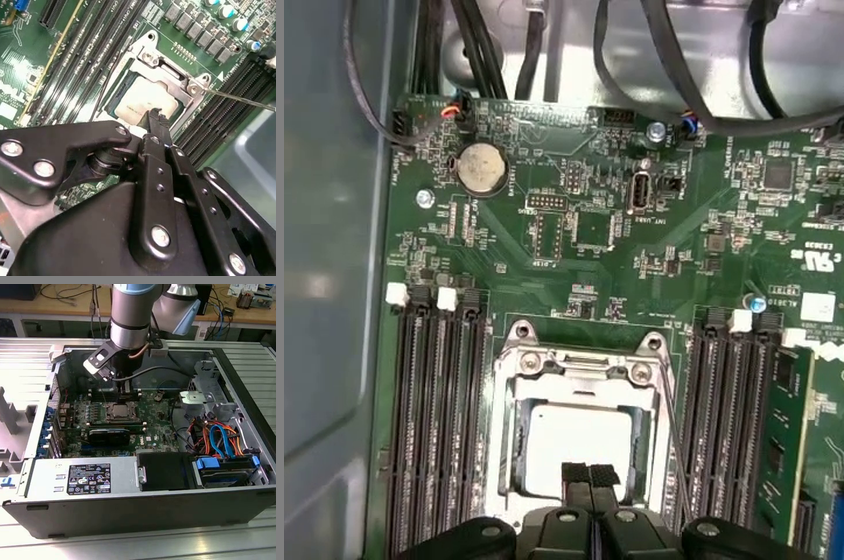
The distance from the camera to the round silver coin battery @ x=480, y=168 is 18.9cm.
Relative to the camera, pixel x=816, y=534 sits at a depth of 19.7cm.
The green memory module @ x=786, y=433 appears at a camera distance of 17.4cm.
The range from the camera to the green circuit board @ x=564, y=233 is 19.5cm.
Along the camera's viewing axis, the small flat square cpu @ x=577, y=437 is 19.0cm out.
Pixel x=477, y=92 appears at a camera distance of 21.0cm.
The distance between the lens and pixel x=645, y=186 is 18.3cm.
